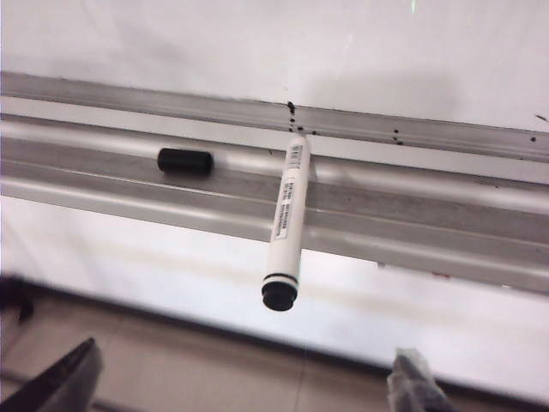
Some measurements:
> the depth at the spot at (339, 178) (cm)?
24.3 cm
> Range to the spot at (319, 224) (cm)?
21.7 cm
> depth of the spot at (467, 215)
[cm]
22.0 cm
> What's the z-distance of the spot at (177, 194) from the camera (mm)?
239 mm
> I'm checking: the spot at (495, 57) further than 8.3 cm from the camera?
yes
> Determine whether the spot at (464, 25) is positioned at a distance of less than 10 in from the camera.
yes
